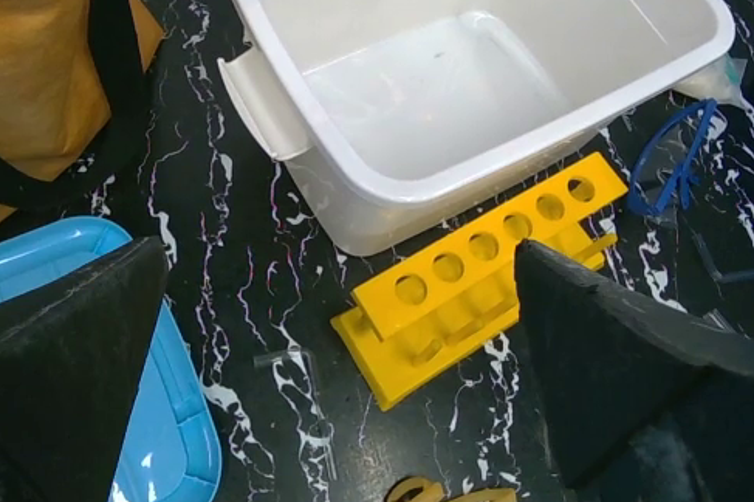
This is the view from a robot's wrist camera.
Poking the blue lid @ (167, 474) so it moves away from the image's vertical centre line: left or right side? -> right
If this photo were mirrored left to right, would the blue lid end up on the left half? -> no
